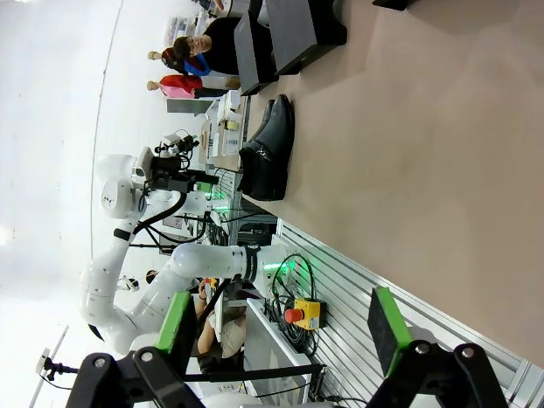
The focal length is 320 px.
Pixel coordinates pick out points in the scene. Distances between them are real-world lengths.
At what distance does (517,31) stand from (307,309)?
753 millimetres

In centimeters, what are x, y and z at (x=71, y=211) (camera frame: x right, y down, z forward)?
(-308.5, 10.9, 420.5)

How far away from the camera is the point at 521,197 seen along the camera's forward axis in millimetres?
222

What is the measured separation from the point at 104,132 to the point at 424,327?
5047 millimetres

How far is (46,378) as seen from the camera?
1.532 feet

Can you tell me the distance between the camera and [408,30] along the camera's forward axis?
0.369m

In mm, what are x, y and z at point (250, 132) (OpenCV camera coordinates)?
(-80, -268, 1162)

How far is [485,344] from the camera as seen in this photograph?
1.148ft

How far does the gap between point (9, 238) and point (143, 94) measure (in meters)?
3.253

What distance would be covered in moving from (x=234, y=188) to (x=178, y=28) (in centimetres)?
411.8

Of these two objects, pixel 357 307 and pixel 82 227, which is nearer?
pixel 357 307

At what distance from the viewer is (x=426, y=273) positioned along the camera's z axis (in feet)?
1.095

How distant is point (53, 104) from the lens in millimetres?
4007

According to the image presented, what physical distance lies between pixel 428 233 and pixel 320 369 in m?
0.540

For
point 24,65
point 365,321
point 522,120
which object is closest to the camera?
point 522,120

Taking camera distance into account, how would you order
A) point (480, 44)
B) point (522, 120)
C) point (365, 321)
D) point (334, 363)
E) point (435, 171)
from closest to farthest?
point (522, 120) < point (480, 44) < point (435, 171) < point (365, 321) < point (334, 363)

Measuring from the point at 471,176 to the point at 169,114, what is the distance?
506.7 cm

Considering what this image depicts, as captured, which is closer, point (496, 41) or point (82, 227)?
point (496, 41)

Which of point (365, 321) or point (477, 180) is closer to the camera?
point (477, 180)

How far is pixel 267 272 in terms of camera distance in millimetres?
1020

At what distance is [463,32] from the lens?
0.912 ft

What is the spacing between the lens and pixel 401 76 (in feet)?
1.280

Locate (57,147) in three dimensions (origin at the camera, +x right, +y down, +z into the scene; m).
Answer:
(-3.324, -0.896, 4.079)
